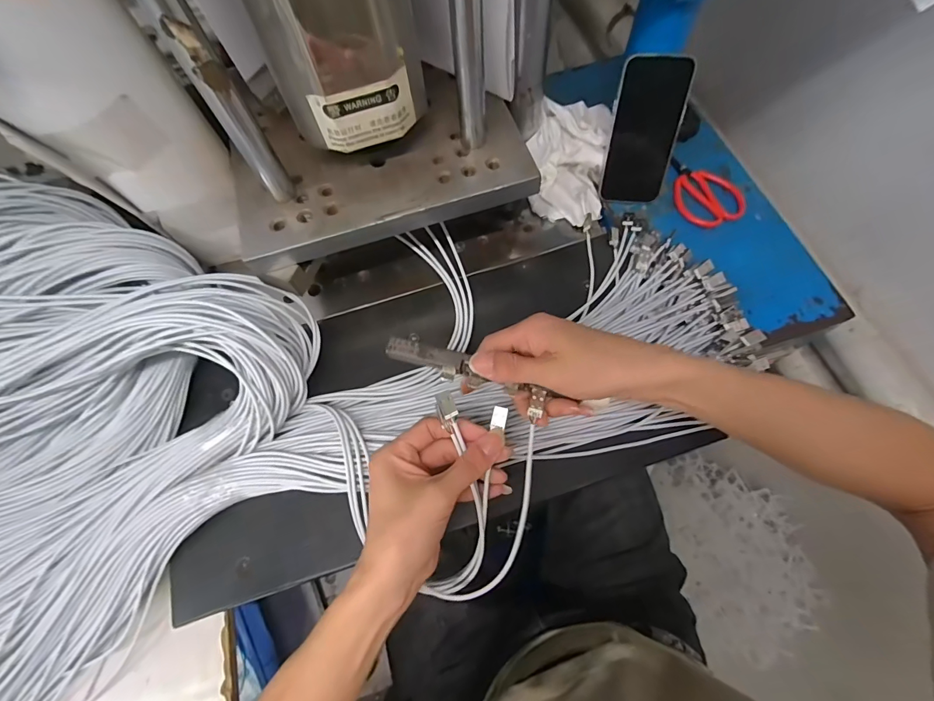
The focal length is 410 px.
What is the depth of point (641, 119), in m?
0.455
